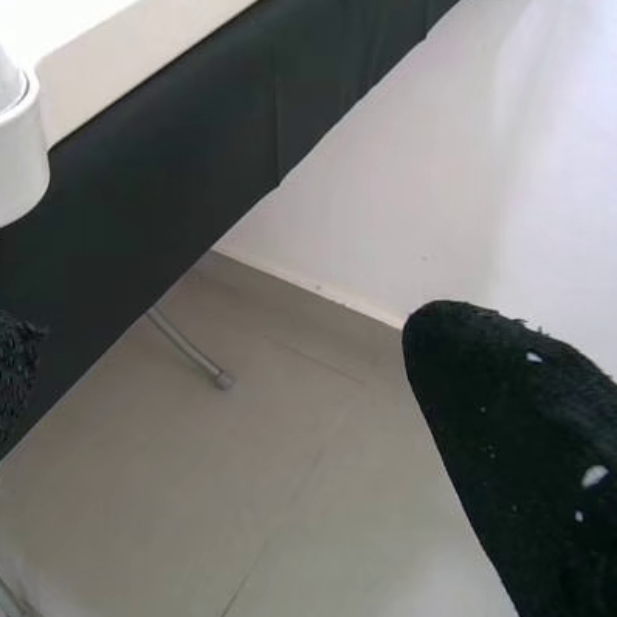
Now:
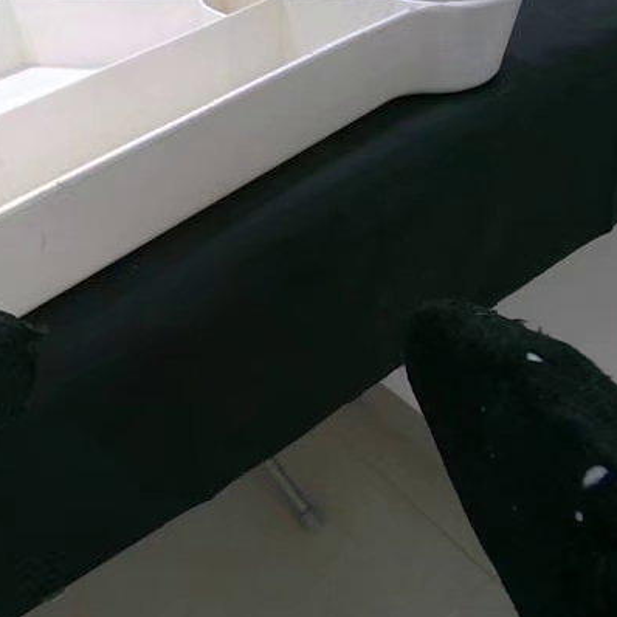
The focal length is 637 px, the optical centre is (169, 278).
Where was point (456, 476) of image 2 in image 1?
on the gripper
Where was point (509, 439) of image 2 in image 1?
on the gripper
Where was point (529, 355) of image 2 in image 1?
on the gripper
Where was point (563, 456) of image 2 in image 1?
on the gripper
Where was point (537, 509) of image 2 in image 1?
on the gripper
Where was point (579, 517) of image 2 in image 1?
on the gripper
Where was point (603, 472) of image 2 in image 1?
on the gripper
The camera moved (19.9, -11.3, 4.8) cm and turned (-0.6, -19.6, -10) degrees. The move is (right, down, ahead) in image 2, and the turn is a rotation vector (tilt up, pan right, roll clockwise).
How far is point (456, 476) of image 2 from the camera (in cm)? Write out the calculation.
Same point in image 1: it moves with the camera, so can't triangulate
Depth by eye ≈ 8.8 cm
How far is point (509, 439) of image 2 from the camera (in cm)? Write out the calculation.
Same point in image 1: it moves with the camera, so can't triangulate
Depth by eye ≈ 7.5 cm
